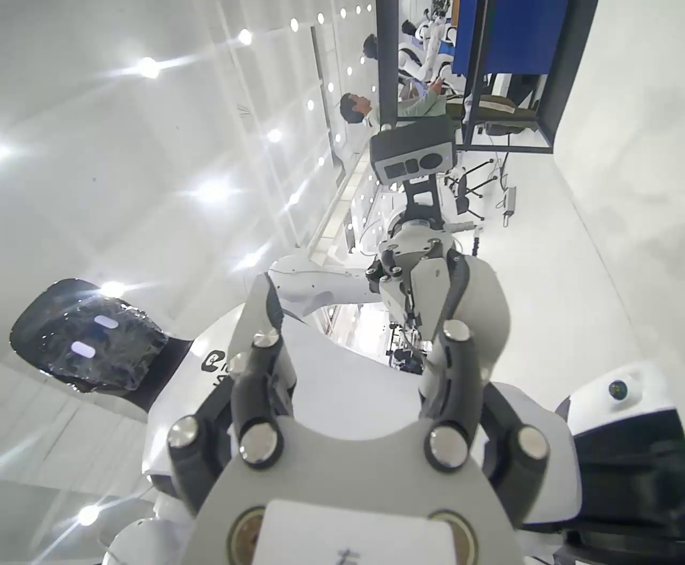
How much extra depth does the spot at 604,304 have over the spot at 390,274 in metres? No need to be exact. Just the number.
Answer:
0.83
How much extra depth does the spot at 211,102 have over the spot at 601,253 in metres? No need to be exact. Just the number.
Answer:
2.37
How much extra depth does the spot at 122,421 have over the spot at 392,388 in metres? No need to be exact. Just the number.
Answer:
2.92
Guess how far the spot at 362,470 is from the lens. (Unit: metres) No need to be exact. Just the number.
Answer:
0.05
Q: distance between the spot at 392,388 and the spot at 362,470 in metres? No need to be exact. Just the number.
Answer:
0.37
